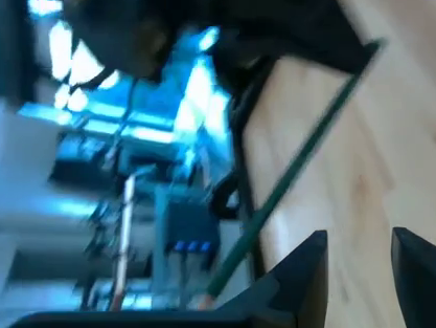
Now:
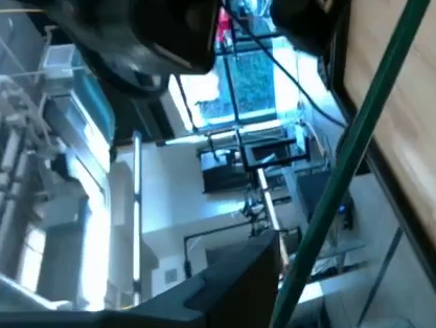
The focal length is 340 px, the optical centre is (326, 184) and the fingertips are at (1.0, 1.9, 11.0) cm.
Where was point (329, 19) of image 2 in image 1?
[249, 72]
